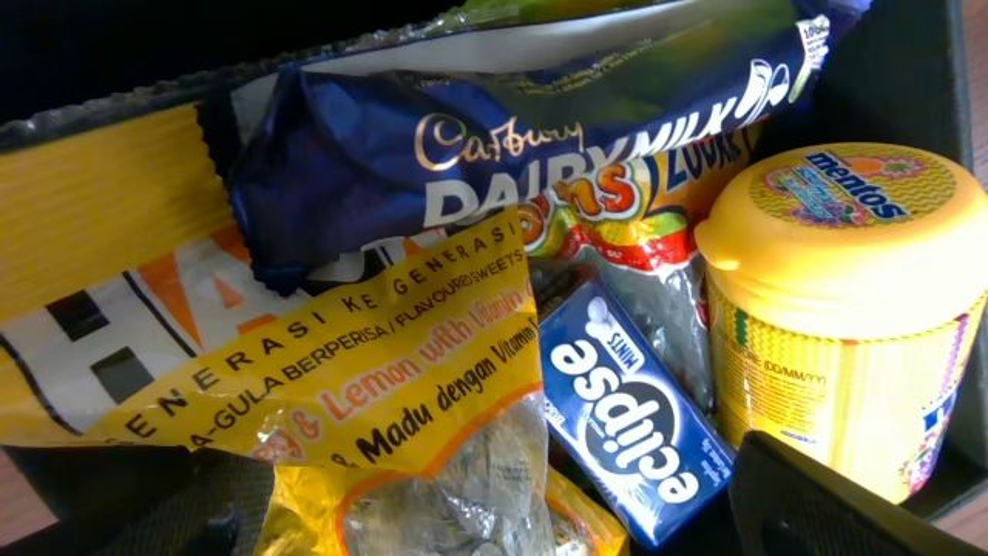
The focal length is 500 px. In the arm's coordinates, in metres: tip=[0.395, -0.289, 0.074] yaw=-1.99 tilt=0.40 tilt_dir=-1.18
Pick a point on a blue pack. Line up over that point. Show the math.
Blue pack: at (629, 425)
Going straight down, the gripper lands at: (492, 456)
Error right in the picture: about 0.046 m
Error up in the picture: about -0.011 m (as if seen from straight overhead; perspective puts the point's pixel above the landing spot)
Picture right, in the arm's axes = (cos(yaw), sin(yaw)) = (cos(-1.99), sin(-1.99)) = (-0.407, -0.913)
Picture up, in the arm's axes = (-sin(yaw), cos(yaw)) = (0.913, -0.407)
Move = error right * picture right + error up * picture up = 0.046 * (-0.407, -0.913) + (-0.011) * (0.913, -0.407) = (-0.029, -0.038) m
New position = tip + move = (0.395, -0.289) + (-0.029, -0.038) = (0.366, -0.327) m
Distance to move = sqrt((-0.029)^2 + (-0.038)^2) = 0.048 m
Lined up to begin with (within 0.02 m)? 0.048 >= 0.02, so no
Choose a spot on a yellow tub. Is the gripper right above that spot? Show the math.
Yellow tub: at (842, 237)
Going straight down, the gripper lands at: (492, 456)
Error right in the picture: about 0.069 m
Error up in the picture: about 0.042 m
Picture right, in the arm's axes = (cos(yaw), sin(yaw)) = (cos(-1.99), sin(-1.99)) = (-0.407, -0.913)
Picture up, in the arm's axes = (-sin(yaw), cos(yaw)) = (0.913, -0.407)
Move = error right * picture right + error up * picture up = 0.069 * (-0.407, -0.913) + 0.042 * (0.913, -0.407) = (0.010, -0.080) m
New position = tip + move = (0.395, -0.289) + (0.010, -0.080) = (0.405, -0.369) m
Distance to move = sqrt(0.010^2 + (-0.080)^2) = 0.081 m
Lined up (within 0.02 m)? 0.081 >= 0.02, so no
